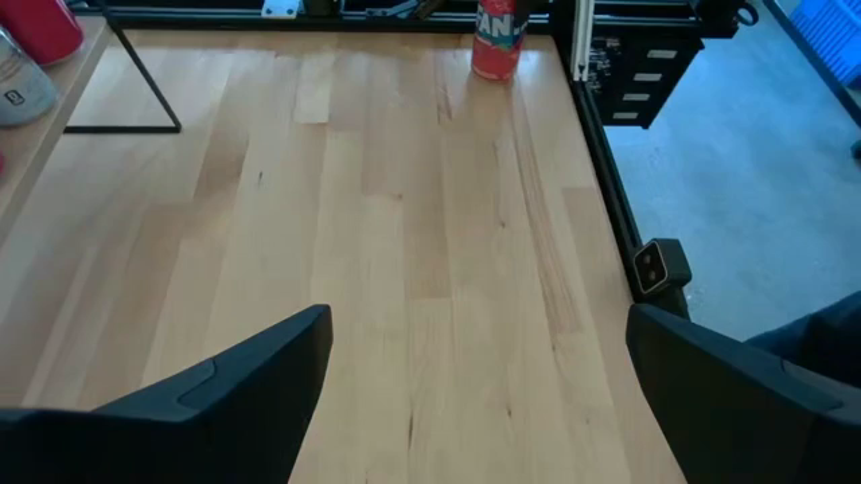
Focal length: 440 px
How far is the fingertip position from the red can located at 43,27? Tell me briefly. Looks like 44.5 cm.
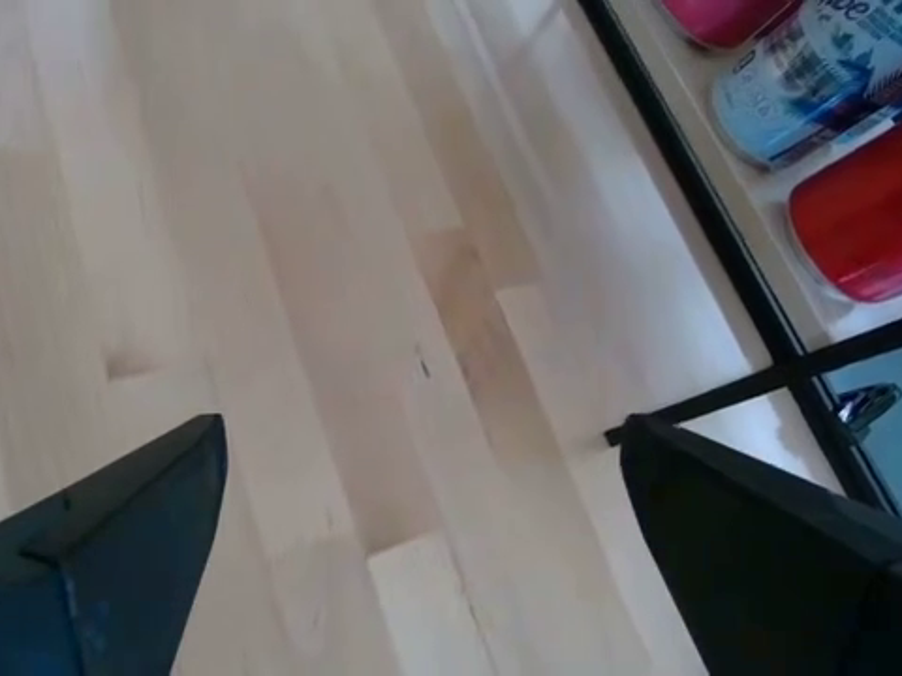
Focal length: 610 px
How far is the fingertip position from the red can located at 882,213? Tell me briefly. Looks like 24.7 cm.
